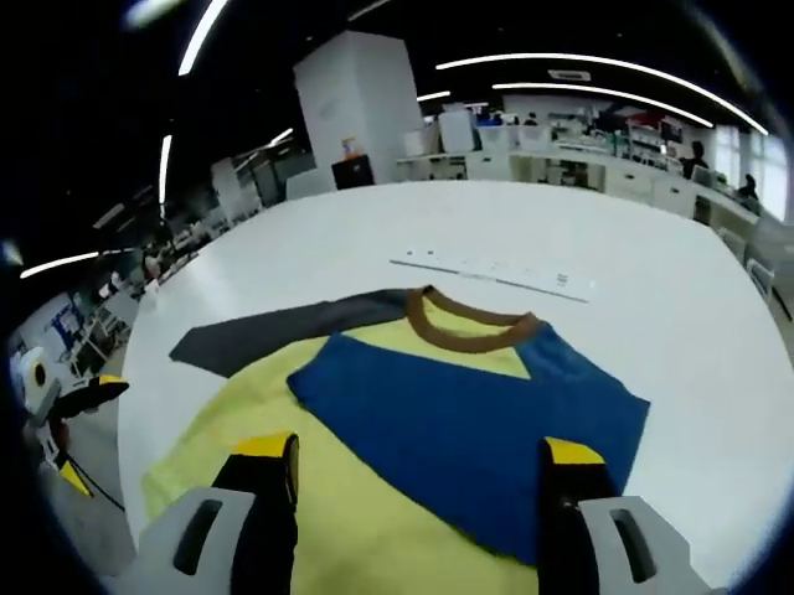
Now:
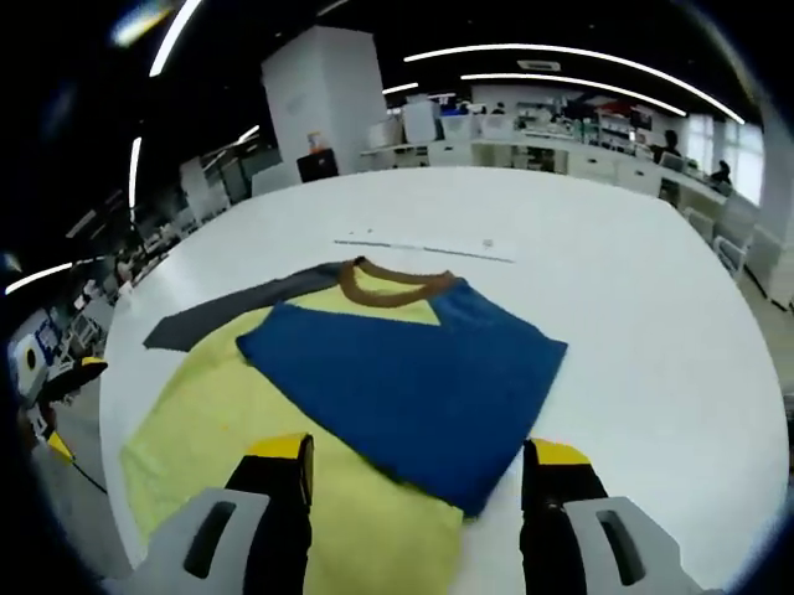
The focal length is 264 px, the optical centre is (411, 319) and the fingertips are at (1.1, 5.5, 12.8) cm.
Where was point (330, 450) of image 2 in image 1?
[405, 514]
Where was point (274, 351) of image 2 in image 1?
[334, 395]
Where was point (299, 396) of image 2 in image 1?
[364, 450]
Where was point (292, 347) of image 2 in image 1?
[358, 395]
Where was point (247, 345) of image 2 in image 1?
[299, 385]
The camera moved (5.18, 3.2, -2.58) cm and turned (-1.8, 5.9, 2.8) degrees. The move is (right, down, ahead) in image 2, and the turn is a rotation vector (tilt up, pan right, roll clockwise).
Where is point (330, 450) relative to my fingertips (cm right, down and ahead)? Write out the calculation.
In image 1: (405, 514)
Lens distortion: too large to triangulate
Depth by eye: about 15.6 cm
Right of the camera: about -5.4 cm
Down from the camera: about 8.8 cm
From the fingertips = (right, down, depth) - fingertips = (-5.4, 8.8, 15.6) - (1.1, 5.5, 12.8) = (-6.5, 3.3, 2.8) cm
If I closed now, would that point be between the fingertips? no
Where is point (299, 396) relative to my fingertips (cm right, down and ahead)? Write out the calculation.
In image 1: (364, 450)
Lens distortion: too large to triangulate
Depth by eye: about 18.9 cm
Right of the camera: about -8.8 cm
Down from the camera: about 6.0 cm
From the fingertips = (right, down, depth) - fingertips = (-8.8, 6.0, 18.9) - (1.1, 5.5, 12.8) = (-9.9, 0.5, 6.1) cm
If I closed now, would that point be between the fingertips? no
